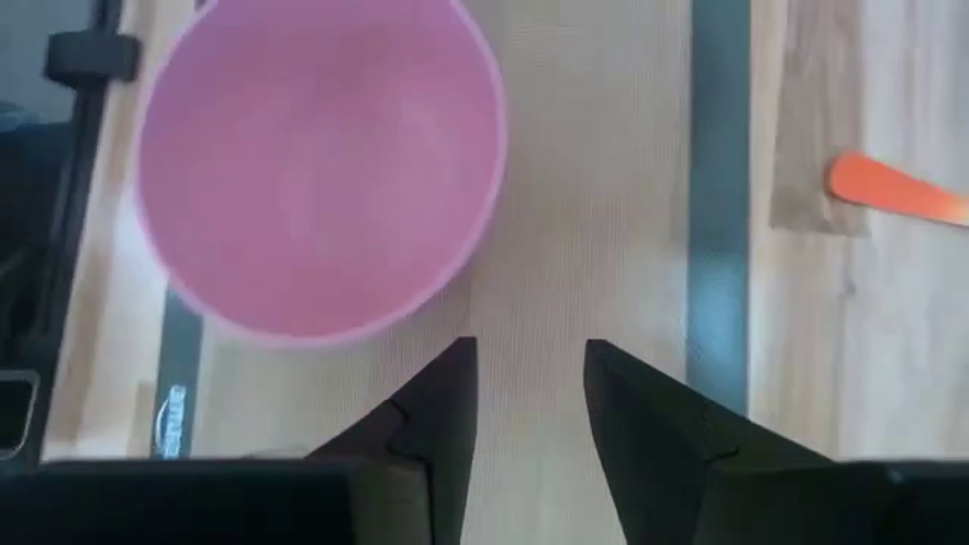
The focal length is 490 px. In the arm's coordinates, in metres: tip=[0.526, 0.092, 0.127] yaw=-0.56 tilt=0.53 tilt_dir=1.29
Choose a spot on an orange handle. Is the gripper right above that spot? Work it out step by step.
Orange handle: pixel (866, 182)
Spot straight below the gripper: (551, 354)
Error right in the picture ~ 0.136 m
Error up in the picture ~ 0.072 m
Picture right, in the arm's axes = (cos(yaw), sin(yaw)) = (cos(-0.56), sin(-0.56)) = (0.847, -0.531)
Picture up, in the arm's axes = (-sin(yaw), cos(yaw)) = (0.531, 0.847)
Move = error right * picture right + error up * picture up = 0.136 * (0.847, -0.531) + 0.072 * (0.531, 0.847) = (0.153, -0.011) m
New position = tip + move = (0.526, 0.092) + (0.153, -0.011) = (0.679, 0.081) m
Distance to move = sqrt(0.153**2 + (-0.011)**2) = 0.153 m
Lined up (within 0.02 m)? 0.153 >= 0.02, so no
